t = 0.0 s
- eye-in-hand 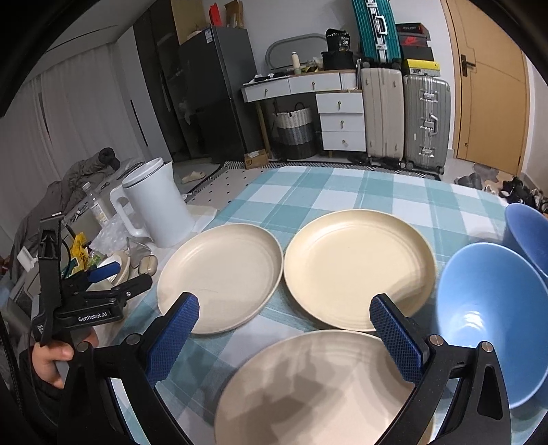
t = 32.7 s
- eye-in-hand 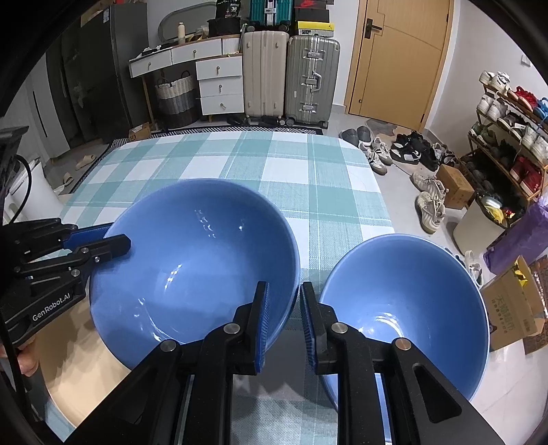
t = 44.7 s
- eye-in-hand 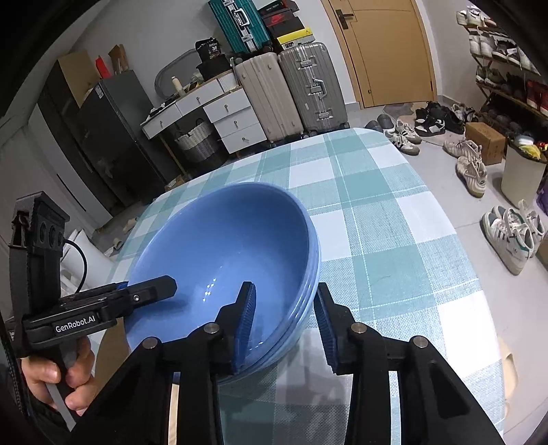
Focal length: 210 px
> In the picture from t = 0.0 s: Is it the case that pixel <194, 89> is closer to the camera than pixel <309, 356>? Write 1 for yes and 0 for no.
0
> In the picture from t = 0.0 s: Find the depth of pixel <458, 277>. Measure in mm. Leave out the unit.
162
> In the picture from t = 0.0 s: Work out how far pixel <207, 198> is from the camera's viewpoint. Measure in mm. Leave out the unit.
1693
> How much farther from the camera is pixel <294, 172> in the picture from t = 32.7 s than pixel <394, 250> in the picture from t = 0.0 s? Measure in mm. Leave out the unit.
99
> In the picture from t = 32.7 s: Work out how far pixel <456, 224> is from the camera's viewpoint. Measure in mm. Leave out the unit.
1010
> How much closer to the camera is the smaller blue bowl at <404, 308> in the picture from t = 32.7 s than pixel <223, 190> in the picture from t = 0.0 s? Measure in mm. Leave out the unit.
1517
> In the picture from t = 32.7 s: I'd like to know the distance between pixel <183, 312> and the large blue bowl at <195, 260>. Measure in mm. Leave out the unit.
59
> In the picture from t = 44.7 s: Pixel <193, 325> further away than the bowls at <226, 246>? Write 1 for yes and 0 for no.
0
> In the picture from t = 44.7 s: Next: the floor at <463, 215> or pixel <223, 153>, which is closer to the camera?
floor at <463, 215>
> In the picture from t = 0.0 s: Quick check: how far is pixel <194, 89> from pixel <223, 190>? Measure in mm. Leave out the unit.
1351
